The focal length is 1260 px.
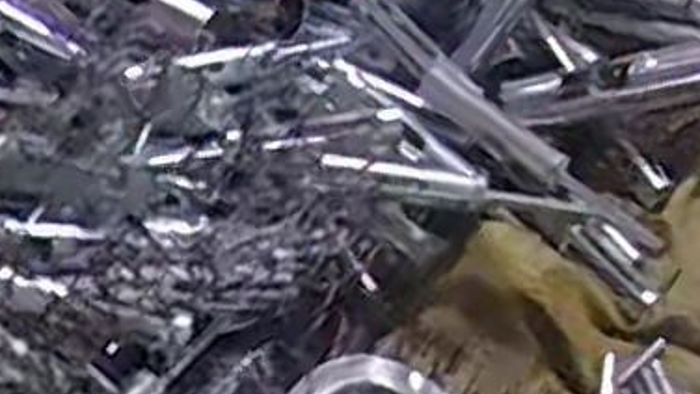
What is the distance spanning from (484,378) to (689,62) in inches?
7.11

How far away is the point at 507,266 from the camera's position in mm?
537

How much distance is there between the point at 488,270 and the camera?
1.748ft

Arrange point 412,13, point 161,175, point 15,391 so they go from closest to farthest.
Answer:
point 15,391 → point 161,175 → point 412,13

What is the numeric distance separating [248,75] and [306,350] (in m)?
0.13

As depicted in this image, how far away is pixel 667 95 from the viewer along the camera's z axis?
0.58 metres

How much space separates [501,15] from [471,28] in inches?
0.64

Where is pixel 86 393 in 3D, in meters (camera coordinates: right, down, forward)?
(-0.098, 0.073, 0.489)

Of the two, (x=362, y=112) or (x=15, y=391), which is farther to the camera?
(x=362, y=112)

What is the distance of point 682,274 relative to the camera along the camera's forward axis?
0.55 metres

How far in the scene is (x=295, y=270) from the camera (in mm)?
517

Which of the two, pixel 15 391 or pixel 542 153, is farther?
pixel 542 153

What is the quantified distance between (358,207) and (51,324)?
5.27 inches

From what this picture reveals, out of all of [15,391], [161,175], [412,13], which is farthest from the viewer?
[412,13]

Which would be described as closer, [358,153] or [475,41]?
[358,153]

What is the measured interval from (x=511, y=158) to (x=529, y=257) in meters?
0.05

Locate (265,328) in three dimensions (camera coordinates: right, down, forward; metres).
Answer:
(-0.033, 0.052, 0.507)

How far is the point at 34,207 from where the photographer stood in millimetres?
514

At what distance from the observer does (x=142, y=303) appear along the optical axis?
1.660 feet

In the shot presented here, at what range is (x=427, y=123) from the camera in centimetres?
57.8

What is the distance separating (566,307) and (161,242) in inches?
6.80

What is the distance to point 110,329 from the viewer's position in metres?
0.50

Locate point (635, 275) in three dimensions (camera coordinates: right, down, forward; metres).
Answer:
(0.127, 0.035, 0.551)
